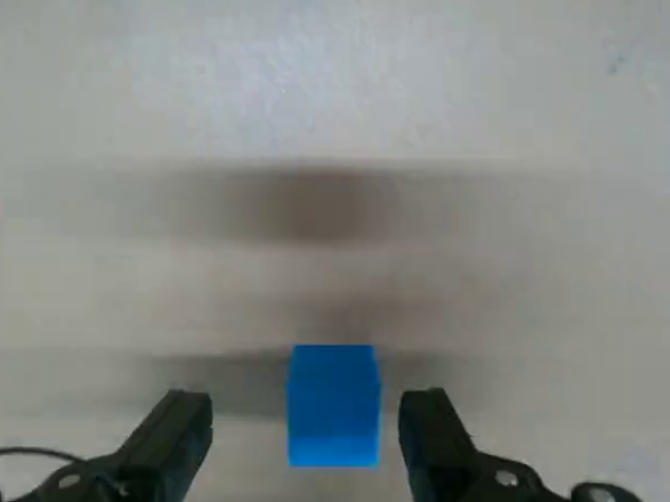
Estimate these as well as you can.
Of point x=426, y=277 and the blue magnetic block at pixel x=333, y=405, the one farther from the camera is point x=426, y=277.
